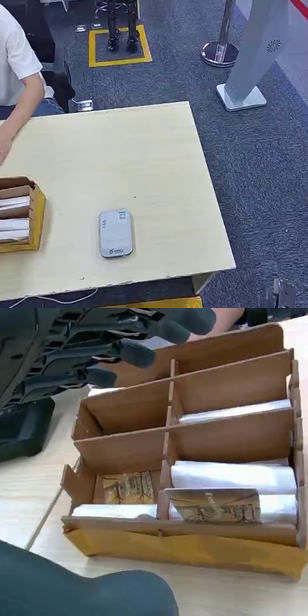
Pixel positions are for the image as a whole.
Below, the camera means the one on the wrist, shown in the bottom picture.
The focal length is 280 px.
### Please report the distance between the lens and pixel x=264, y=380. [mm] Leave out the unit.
239

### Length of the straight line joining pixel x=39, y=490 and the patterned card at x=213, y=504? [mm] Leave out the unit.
309

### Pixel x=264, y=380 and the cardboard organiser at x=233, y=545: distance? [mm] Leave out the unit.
139

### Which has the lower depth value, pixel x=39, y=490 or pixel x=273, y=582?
pixel x=273, y=582

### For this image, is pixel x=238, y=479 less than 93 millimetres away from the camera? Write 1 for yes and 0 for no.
0

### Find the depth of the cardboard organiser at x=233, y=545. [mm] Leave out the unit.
207

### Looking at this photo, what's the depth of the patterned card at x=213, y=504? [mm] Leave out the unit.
176

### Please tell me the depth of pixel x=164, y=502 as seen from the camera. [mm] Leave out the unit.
223

